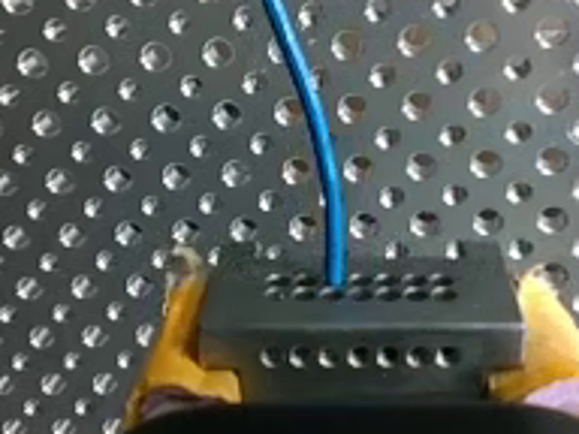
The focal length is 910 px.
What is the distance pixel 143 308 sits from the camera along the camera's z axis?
323 millimetres

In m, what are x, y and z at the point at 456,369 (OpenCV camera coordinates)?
(0.022, 0.020, 0.117)

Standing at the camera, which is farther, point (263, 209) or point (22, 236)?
point (22, 236)

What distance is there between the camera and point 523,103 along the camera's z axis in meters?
0.269

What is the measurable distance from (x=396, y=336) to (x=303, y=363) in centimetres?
1.3

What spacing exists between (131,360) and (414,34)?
0.158 m

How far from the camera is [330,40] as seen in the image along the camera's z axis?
0.887ft

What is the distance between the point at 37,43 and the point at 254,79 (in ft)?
0.225

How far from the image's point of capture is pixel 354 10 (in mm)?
265

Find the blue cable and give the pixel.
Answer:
(284, 25)

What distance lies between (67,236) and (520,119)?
6.20 inches

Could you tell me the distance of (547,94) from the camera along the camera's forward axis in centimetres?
26.9

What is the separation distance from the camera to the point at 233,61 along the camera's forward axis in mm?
278

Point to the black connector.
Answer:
[360,320]

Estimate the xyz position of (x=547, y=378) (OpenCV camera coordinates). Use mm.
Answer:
(32, 20, 113)

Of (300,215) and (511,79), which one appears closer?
(511,79)

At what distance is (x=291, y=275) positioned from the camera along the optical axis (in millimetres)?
127

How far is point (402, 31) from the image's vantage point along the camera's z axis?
0.266 m

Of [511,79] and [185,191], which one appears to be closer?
[511,79]
